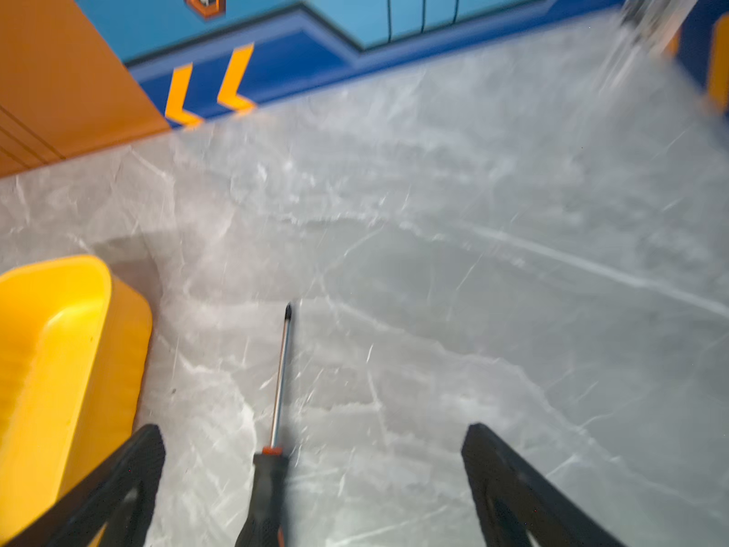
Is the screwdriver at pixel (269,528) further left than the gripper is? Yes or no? Yes.
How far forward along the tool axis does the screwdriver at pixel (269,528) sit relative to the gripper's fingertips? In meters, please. 0.039
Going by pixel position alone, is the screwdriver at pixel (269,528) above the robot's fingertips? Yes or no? No.
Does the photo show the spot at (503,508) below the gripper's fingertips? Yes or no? Yes.
